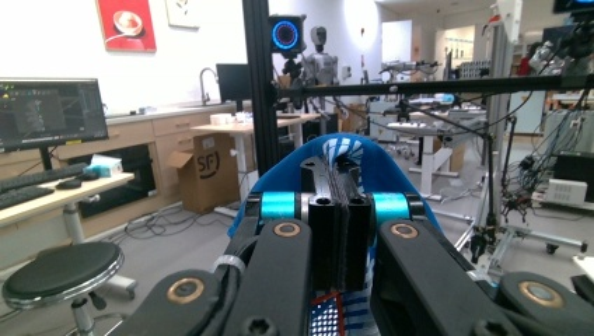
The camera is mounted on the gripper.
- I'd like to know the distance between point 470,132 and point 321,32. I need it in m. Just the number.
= 2.8
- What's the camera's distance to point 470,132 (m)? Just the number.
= 1.3
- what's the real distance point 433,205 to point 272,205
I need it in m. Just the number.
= 2.7
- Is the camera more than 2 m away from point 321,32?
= yes
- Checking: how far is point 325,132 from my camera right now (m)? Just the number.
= 3.8
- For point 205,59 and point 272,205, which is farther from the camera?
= point 205,59
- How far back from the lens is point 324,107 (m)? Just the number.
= 3.7
